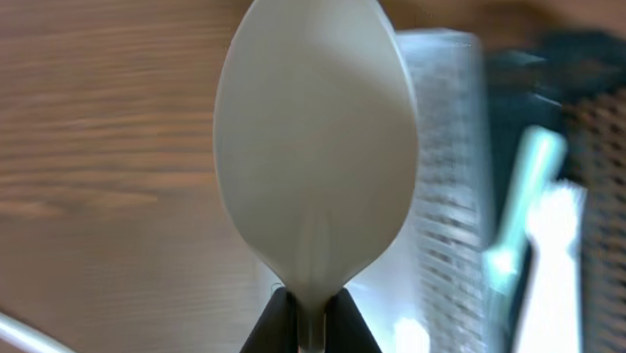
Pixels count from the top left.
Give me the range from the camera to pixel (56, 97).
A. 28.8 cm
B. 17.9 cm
A
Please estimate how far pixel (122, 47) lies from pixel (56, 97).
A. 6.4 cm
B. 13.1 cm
A
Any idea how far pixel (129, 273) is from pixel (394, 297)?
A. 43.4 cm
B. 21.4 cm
B
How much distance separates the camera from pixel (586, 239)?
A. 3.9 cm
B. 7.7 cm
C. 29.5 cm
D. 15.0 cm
C
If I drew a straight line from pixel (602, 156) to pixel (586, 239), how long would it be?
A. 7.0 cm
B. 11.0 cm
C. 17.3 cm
A
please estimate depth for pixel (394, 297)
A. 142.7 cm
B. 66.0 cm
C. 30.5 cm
C
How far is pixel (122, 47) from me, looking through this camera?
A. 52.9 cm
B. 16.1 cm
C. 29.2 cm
C
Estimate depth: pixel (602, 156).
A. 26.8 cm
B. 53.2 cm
A
